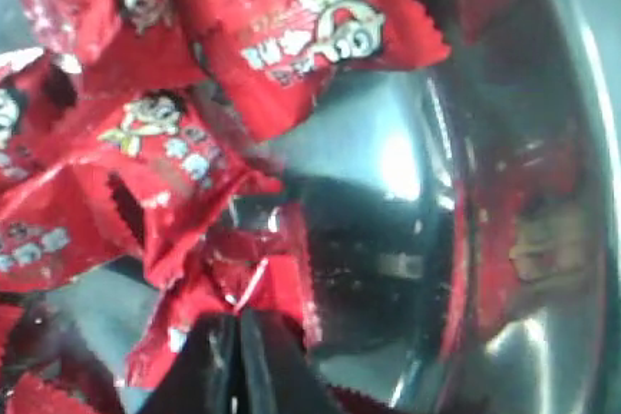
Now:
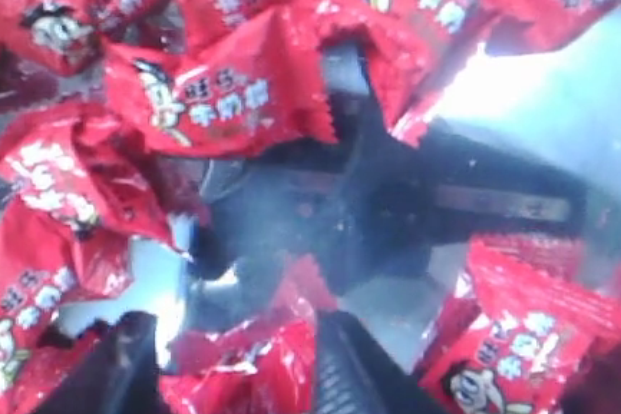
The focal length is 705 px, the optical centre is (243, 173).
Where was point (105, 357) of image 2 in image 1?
on the gripper
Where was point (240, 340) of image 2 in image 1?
out of view
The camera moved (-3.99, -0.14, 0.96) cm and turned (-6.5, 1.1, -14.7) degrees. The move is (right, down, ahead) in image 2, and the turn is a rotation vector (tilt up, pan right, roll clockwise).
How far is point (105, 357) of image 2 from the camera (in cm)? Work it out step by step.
Same point in image 1: it moves with the camera, so can't triangulate
Depth by eye ≈ 9.8 cm
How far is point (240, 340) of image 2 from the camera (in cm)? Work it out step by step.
Same point in image 1: out of view, so can't triangulate
Depth by eye ≈ 14.5 cm
